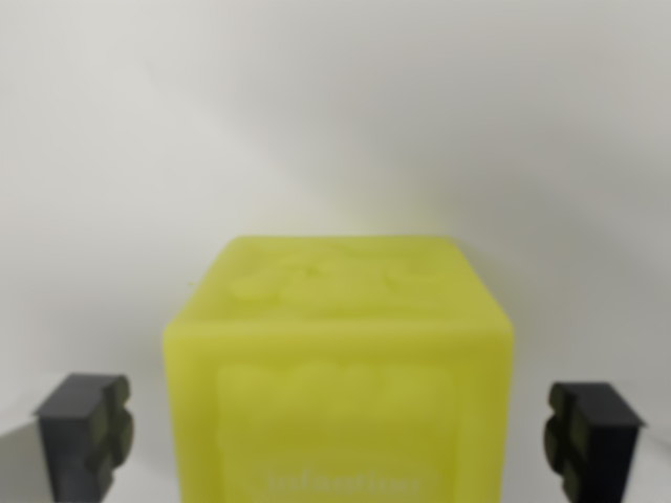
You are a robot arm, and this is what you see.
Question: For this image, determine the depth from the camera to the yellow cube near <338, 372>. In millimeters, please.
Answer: 88mm

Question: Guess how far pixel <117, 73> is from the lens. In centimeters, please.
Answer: 12.3cm

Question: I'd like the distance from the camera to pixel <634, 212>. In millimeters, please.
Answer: 133mm

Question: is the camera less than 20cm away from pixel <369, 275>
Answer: yes

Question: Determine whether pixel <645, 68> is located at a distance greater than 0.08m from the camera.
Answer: yes

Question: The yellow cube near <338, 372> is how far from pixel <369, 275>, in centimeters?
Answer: 2.5cm

